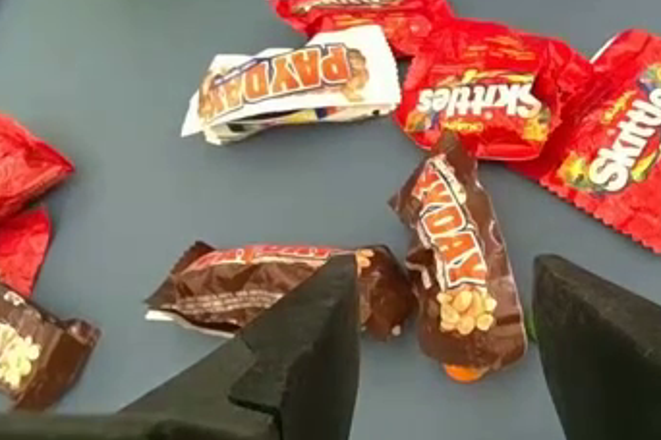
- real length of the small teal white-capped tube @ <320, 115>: Not in view.
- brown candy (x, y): <457, 267>
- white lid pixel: Can't see any white lid.
